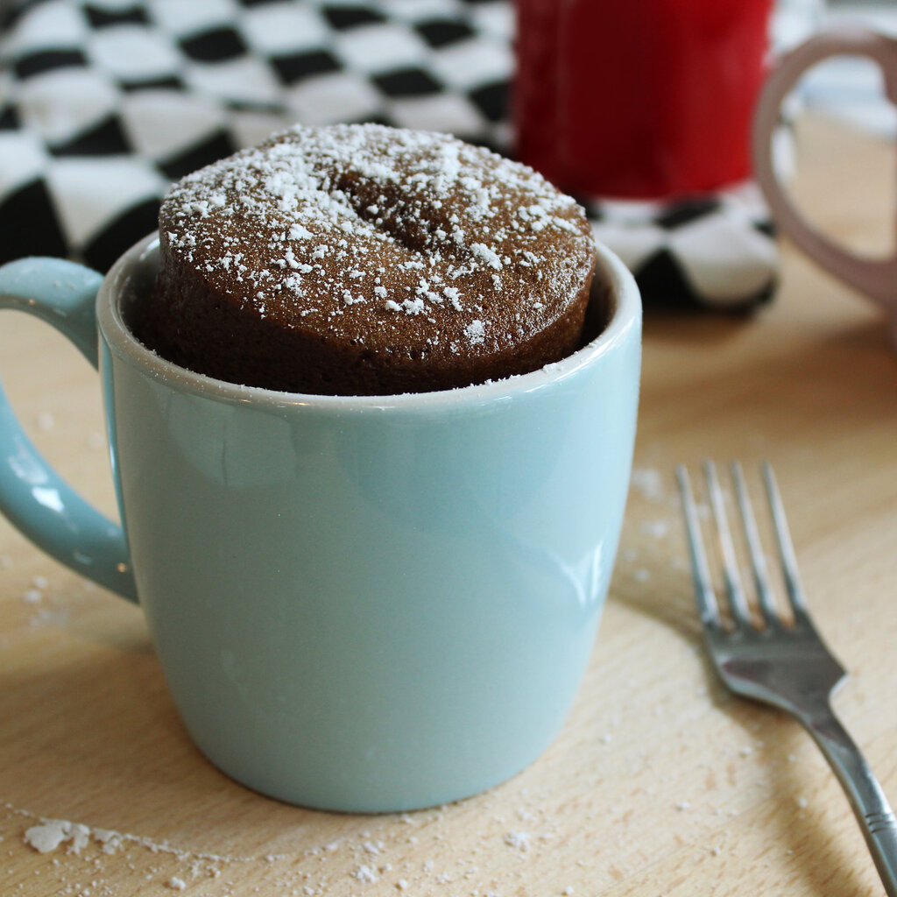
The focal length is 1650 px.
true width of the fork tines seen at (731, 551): 2.0 centimeters.
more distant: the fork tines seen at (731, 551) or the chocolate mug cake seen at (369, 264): The fork tines.
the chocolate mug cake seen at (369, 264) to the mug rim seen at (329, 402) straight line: 2.6 centimeters.
